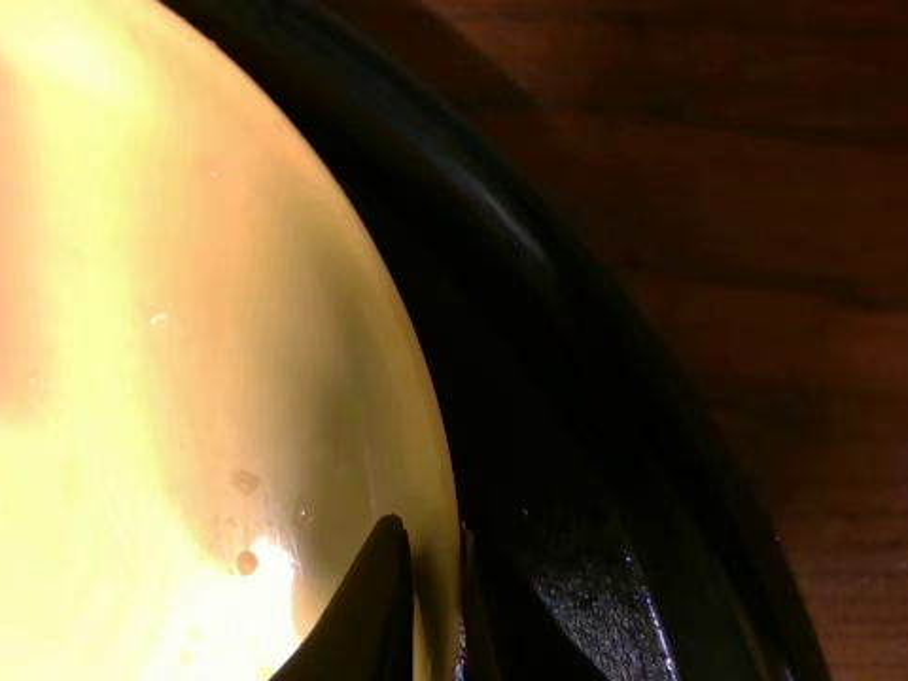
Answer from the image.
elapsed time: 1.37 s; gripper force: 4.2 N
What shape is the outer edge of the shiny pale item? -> Its outer edge is curved, like part of a circle or oval.
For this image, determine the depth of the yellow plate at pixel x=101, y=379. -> Roughly 10.5 centimeters.
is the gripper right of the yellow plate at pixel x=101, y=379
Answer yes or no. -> Yes
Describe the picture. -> A close-up shows a shiny, pale yellow plate-like item on a black, round-edged tray or plate over a dark brown wood-look surface, with dark gripper tips at the bottom.
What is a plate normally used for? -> A plate is normally used for holding or serving food.
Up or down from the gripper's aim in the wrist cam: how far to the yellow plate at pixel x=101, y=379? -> Go 2.1 centimeters up.
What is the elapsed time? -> 1.37 s
